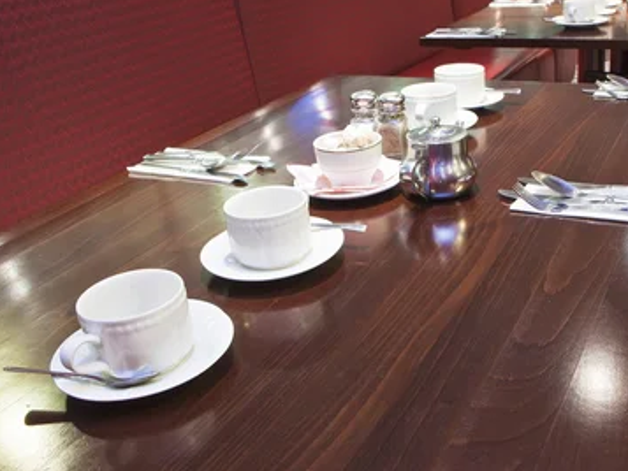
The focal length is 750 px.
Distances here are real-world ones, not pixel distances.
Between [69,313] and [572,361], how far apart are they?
53 centimetres

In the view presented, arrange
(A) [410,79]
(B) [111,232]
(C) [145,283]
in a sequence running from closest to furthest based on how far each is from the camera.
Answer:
(C) [145,283]
(B) [111,232]
(A) [410,79]

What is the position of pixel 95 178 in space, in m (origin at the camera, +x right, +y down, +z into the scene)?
(-0.53, -0.14, 1.89)

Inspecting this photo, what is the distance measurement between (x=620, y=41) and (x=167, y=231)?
1.59 meters

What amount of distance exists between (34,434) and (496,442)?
0.38m

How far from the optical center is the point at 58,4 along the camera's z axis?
5.92ft

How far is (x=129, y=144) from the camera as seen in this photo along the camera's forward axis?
199cm

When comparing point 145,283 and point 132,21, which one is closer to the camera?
point 145,283

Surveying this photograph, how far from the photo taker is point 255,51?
247cm

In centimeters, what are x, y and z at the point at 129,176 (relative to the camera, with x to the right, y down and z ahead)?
(-30, -10, 126)

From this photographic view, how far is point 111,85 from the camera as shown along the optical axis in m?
1.94

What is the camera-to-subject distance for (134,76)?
6.56ft

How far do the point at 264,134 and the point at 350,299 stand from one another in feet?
2.26

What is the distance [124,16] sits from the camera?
6.49 ft

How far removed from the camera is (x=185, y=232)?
1.02 meters

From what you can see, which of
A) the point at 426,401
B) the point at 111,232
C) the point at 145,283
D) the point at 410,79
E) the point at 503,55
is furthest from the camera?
the point at 503,55

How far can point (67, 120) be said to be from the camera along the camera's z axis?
5.96 ft

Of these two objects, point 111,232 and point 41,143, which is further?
point 41,143

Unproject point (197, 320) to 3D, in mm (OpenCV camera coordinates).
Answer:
(-114, 85, 765)

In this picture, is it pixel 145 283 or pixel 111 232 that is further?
pixel 111 232

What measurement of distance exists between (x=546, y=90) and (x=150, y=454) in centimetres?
122

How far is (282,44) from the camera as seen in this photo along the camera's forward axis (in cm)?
259

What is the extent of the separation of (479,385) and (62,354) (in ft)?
1.27
